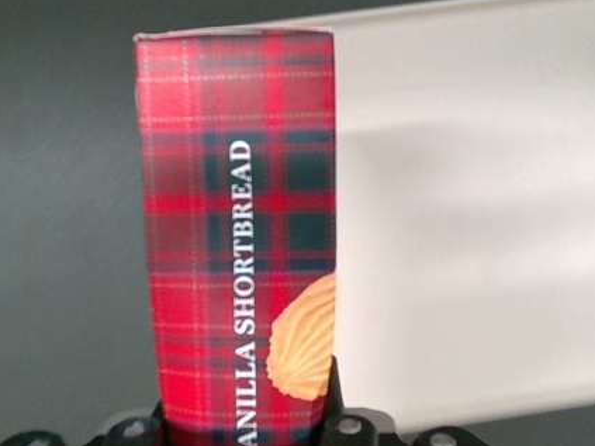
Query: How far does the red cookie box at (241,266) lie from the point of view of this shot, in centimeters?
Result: In this image, the depth of the red cookie box at (241,266) is roughly 11.8 centimeters.
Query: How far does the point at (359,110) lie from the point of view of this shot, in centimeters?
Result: From the viewpoint of this photo, the point at (359,110) is 34.8 centimeters away.
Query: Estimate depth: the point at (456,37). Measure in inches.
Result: The point at (456,37) appears at a camera distance of 13.6 inches.
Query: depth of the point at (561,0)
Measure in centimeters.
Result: In camera coordinates, the point at (561,0) has a depth of 34.3 centimeters.
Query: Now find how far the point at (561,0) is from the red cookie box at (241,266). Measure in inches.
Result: As the crow flies, the red cookie box at (241,266) to the point at (561,0) is 12.8 inches.
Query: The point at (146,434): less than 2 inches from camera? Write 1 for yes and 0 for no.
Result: 0
